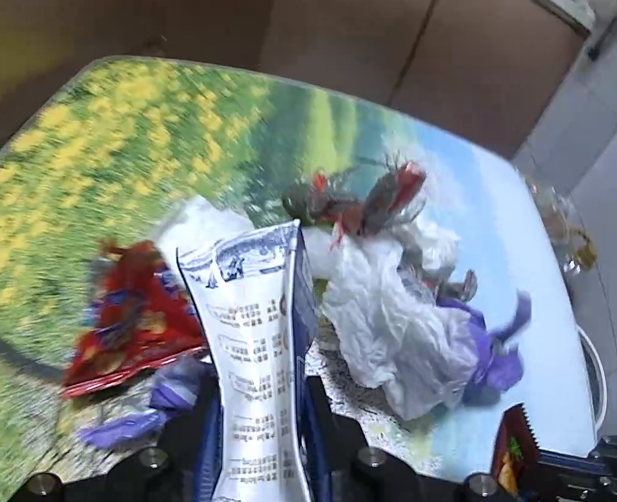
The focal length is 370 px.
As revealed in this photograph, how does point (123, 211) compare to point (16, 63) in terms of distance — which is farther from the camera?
point (16, 63)

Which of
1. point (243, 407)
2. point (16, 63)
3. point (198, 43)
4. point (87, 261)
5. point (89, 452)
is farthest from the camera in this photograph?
point (198, 43)

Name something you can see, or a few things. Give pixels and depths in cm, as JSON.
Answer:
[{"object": "white plastic bag", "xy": [396, 330], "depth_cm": 18.4}, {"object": "red snack packet", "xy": [129, 324], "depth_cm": 17.2}]

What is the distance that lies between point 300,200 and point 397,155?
15.7 centimetres

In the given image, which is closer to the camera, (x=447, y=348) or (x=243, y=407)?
(x=243, y=407)

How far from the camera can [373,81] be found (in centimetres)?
109.3

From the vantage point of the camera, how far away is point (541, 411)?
0.794ft

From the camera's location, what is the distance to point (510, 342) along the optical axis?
0.27 meters

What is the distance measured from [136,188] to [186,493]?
9.72 inches

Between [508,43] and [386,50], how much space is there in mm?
380

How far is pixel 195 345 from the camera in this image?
19.7 centimetres

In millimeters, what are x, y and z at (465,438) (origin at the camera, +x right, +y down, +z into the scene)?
(110, 122, 213)

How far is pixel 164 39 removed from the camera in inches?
21.43

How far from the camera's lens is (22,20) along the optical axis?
9.58 inches

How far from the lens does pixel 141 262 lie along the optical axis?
0.539ft

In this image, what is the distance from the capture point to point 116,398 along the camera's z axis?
0.559 ft

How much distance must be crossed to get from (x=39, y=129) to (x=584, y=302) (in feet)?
3.56

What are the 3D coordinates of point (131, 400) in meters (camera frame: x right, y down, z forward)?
(-0.094, 0.080, 0.172)
